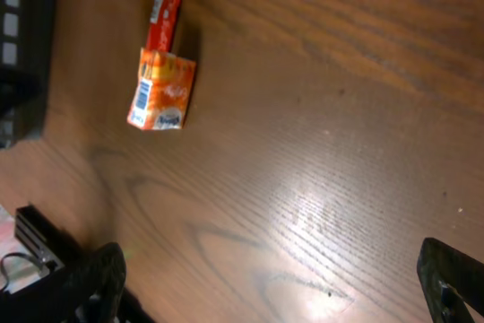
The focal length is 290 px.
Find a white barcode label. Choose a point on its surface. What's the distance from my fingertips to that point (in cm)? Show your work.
Where the fingertips would meet: pixel (265, 267), depth ≈ 9.5 cm
White barcode label: pixel (144, 89), depth ≈ 26.6 cm
Ahead = object depth - fingertip depth = 26.6 - 9.5 = 17.1 cm
Right of the fingertips ≈ -11.2 cm
Down from the fingertips ≈ -10.0 cm
Distance = √(ahead² + right² + down²) = √(17.1² + (-11.2)² + (-10.0)²) = 22.8 cm
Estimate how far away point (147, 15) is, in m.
0.322
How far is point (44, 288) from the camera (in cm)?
6.5
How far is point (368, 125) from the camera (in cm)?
22.8
